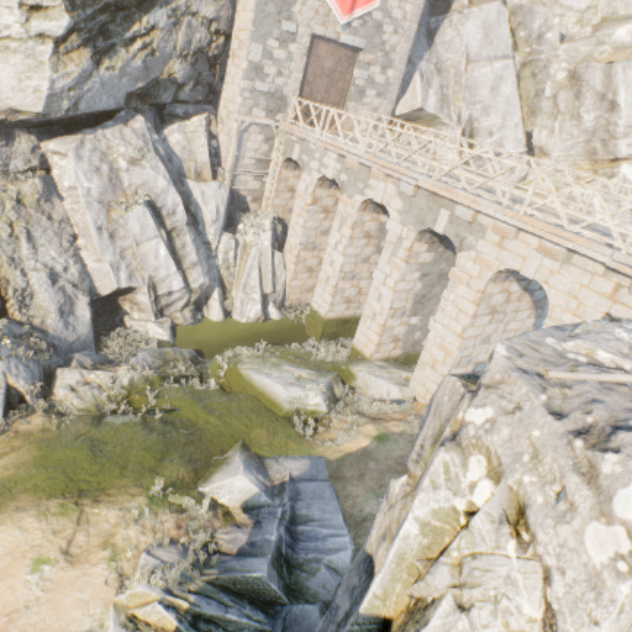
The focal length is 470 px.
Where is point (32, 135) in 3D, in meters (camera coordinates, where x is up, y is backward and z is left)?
(6.83, -16.00, 10.71)

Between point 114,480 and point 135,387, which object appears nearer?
point 114,480

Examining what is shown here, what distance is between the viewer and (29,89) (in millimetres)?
14388

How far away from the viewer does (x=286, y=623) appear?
28.5 ft

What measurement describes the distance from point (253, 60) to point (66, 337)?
13.6 meters

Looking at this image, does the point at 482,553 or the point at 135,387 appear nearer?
the point at 482,553

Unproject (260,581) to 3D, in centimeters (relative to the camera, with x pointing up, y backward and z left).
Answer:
(-496, -944, 112)

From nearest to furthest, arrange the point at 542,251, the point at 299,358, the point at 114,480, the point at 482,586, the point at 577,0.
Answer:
the point at 482,586 → the point at 114,480 → the point at 542,251 → the point at 299,358 → the point at 577,0

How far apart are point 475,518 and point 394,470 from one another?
31.6 ft

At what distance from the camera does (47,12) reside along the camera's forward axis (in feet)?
44.5

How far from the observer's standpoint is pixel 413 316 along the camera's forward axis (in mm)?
18119

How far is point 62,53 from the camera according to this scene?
47.3 feet

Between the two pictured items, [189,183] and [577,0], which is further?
[577,0]

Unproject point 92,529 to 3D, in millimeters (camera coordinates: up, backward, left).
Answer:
(-4411, -9959, 4732)

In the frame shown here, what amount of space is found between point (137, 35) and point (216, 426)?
571 inches

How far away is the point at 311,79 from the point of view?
830 inches

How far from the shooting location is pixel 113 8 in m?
15.1

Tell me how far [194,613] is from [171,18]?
19241 millimetres

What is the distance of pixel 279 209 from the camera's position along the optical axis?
75.6ft

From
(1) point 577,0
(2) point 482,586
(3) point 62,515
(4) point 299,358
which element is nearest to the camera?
(2) point 482,586

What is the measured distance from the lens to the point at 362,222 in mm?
18341

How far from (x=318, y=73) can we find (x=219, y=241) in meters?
9.32

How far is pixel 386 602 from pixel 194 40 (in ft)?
67.7
